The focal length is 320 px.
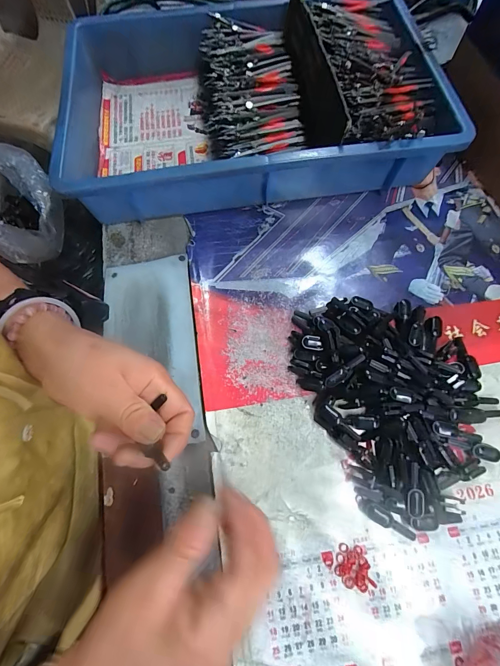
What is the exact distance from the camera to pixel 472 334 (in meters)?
0.333

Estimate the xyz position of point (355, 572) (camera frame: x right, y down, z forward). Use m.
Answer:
(0.085, 0.192, 0.273)

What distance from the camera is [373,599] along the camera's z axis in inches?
10.57

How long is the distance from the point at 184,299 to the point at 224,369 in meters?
0.088

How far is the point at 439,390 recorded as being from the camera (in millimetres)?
298

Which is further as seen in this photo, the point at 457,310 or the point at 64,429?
the point at 457,310

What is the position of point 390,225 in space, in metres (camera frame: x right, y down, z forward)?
(0.168, -0.131, 0.376)

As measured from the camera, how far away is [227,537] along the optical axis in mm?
188

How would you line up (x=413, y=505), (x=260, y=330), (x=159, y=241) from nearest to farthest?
(x=413, y=505) < (x=260, y=330) < (x=159, y=241)

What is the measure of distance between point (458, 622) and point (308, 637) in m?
0.117

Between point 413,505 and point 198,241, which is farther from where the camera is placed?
point 198,241

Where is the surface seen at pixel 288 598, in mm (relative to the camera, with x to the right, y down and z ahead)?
(30, 209, 269)

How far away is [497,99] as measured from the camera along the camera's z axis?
32.8 cm

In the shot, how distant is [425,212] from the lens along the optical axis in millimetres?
378

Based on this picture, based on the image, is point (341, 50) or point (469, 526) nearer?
point (469, 526)

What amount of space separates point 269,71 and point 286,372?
1.208ft

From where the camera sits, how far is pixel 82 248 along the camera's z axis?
486 mm

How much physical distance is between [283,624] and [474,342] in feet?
0.998

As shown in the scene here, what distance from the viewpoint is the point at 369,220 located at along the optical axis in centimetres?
37.6

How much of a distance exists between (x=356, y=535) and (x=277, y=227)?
0.318m

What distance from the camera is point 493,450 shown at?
0.292m

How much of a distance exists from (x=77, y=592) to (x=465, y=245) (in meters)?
0.527

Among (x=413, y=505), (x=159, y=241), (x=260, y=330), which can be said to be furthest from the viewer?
(x=159, y=241)
